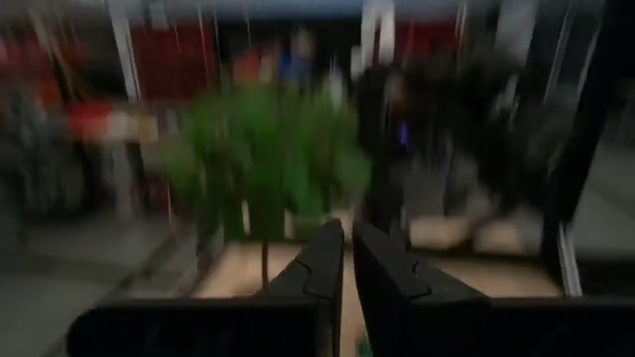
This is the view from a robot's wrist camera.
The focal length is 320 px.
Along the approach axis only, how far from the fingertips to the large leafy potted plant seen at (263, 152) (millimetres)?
181mm
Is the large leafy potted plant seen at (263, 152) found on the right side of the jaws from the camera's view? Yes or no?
no
